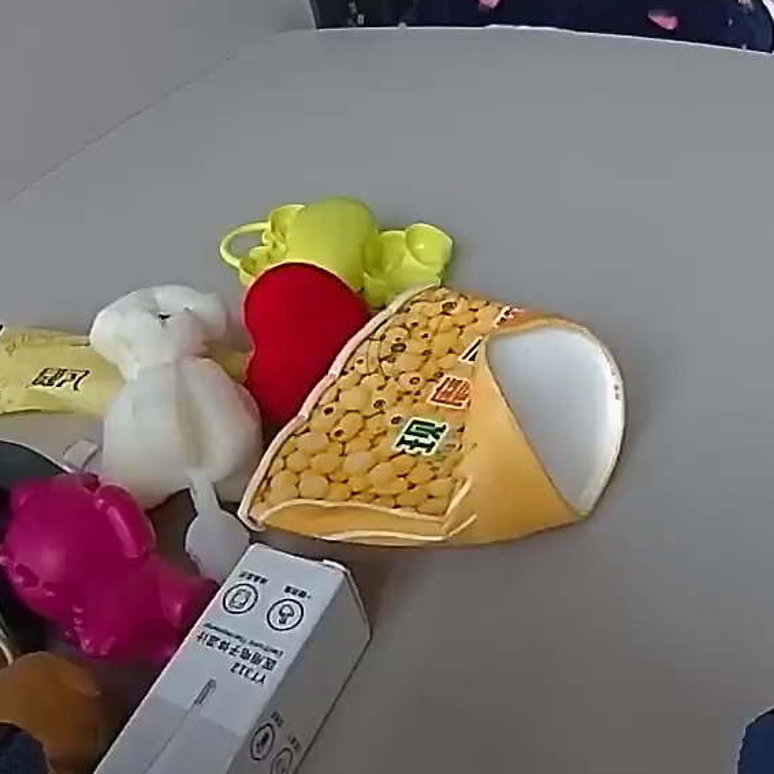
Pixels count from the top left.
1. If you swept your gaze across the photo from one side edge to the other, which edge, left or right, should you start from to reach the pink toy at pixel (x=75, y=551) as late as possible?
right
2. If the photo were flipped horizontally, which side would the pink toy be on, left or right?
right
